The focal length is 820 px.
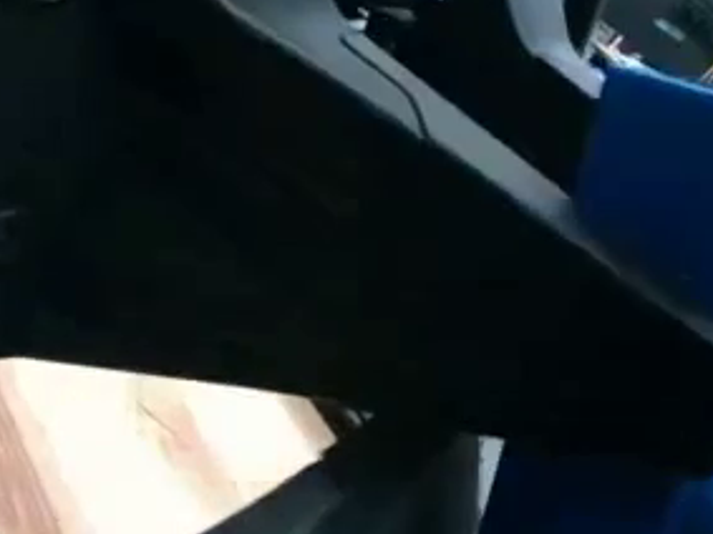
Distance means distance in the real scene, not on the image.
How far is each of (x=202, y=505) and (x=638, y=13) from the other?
3.024 meters

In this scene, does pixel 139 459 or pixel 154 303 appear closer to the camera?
pixel 154 303

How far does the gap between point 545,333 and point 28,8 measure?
5.4 cm

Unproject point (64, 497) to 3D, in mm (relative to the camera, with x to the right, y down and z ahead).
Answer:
(-139, 113, 440)

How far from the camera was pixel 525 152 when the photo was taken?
0.381 feet

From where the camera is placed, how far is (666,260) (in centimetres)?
7.2

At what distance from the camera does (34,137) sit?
3.36 inches

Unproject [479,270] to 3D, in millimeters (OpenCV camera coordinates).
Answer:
(12, 0, 76)

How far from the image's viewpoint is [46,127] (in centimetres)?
8.5

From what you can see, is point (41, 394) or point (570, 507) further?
point (41, 394)

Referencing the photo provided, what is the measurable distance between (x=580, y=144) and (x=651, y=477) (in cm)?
5.1

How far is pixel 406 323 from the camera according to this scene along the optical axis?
80 mm

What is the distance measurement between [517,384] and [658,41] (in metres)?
3.239

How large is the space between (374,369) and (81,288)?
3.3 centimetres

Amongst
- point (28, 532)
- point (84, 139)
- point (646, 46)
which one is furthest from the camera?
point (646, 46)

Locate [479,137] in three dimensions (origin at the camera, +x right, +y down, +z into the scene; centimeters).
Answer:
(1.2, -1.3, 7.8)

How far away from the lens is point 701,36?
112.51 inches

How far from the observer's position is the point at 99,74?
8.6 centimetres

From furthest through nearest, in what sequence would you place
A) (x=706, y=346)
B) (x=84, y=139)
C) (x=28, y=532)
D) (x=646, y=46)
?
(x=646, y=46)
(x=28, y=532)
(x=84, y=139)
(x=706, y=346)

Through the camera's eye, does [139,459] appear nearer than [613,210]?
No

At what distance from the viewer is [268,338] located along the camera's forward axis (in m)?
0.086

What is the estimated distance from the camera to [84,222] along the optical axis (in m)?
0.091
